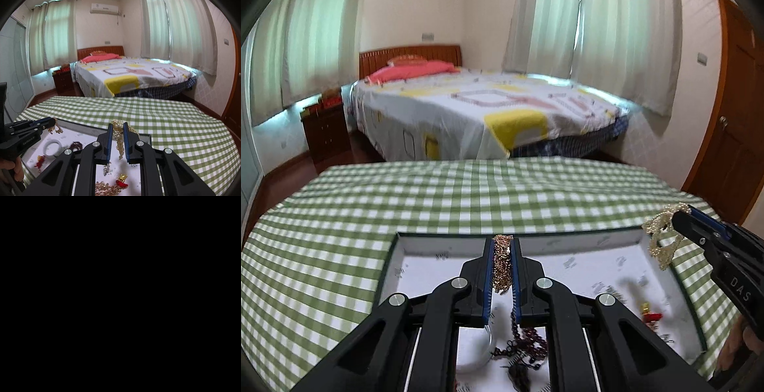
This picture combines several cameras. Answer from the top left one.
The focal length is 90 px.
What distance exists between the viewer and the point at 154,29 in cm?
125.3

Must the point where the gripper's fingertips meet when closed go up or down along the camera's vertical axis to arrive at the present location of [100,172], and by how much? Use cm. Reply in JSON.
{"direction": "down", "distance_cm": 11.4}

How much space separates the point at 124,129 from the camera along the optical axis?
10.5 cm

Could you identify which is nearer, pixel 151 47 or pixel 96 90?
pixel 96 90

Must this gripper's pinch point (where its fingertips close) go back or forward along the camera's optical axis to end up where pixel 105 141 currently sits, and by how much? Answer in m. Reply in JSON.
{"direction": "back", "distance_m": 0.051}

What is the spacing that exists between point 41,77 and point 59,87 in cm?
70.6

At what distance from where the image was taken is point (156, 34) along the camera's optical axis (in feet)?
4.184

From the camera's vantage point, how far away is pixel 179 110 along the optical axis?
0.364m

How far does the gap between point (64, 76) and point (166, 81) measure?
6.535ft

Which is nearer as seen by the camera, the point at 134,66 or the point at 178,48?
the point at 134,66

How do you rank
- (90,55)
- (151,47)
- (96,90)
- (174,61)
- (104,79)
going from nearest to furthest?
1. (104,79)
2. (96,90)
3. (174,61)
4. (151,47)
5. (90,55)

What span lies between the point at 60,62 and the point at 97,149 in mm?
2468

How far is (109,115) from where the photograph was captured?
0.321m

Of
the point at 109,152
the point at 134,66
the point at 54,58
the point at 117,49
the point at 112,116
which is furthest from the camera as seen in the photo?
the point at 117,49

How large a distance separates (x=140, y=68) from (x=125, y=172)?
2.683ft

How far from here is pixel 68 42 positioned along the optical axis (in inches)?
65.64

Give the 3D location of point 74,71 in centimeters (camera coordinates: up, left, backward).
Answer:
(82.1, 108.6, -204.3)

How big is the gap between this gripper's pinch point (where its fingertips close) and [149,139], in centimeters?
11.6

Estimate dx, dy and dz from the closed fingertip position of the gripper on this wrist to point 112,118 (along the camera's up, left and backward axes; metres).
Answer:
(-0.015, 0.019, -0.181)

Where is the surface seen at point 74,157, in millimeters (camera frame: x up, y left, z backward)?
(-44, 35, -60)

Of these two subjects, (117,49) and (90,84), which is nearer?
(90,84)

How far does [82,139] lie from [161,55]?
1777 millimetres

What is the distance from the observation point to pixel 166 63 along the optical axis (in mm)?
1288

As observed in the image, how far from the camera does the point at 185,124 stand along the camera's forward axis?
10.02 inches

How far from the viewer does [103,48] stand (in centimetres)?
224.6

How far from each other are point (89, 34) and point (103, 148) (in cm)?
275.3

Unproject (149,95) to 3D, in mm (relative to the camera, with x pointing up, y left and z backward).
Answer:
(60, -227, -634)
